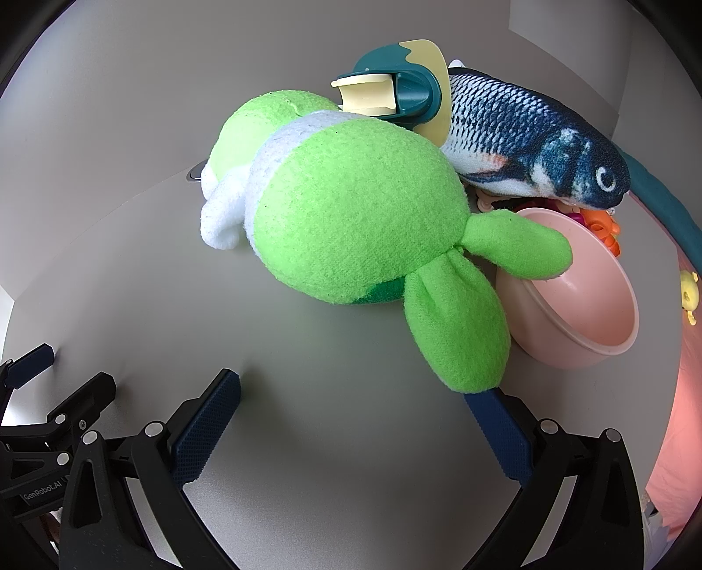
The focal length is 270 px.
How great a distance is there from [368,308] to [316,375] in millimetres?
44

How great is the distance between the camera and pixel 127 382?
107 mm

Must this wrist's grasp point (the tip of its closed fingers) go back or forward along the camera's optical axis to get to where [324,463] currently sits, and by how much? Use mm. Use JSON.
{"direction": "back", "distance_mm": 35}

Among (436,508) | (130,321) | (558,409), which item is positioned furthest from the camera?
(130,321)

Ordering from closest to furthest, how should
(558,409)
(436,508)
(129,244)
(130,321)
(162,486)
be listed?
(162,486) → (436,508) → (558,409) → (130,321) → (129,244)

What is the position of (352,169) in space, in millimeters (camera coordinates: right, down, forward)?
(1, -42, 83)

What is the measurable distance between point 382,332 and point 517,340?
2.89 inches

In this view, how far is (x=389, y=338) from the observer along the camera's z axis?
0.130 metres

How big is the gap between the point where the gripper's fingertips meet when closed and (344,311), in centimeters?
3.0

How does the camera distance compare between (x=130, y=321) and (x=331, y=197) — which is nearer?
(x=331, y=197)

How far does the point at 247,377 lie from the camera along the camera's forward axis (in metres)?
0.117

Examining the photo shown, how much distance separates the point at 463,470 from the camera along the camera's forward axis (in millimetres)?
90

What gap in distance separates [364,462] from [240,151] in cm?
16.2

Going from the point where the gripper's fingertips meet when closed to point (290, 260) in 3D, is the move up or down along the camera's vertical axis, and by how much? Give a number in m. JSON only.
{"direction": "up", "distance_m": 0.049}

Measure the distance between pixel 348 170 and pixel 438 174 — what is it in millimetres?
33

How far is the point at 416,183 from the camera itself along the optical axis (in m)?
0.085

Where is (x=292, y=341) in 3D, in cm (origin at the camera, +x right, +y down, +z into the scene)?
(-2.8, 2.2, 12.9)

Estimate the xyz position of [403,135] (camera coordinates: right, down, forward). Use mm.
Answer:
(20, -60, 86)

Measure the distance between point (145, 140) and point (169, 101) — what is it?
0.167ft

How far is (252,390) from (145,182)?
0.940 feet

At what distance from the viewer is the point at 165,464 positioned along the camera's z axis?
0.049 metres

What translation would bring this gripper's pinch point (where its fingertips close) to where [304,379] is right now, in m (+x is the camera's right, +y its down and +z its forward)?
(-0.022, 0.001, -0.012)

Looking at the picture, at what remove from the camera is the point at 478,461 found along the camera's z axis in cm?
9.2

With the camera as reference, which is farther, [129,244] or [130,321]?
[129,244]

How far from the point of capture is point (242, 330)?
13.1 centimetres

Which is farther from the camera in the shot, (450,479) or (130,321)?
(130,321)

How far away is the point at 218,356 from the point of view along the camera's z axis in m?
0.122
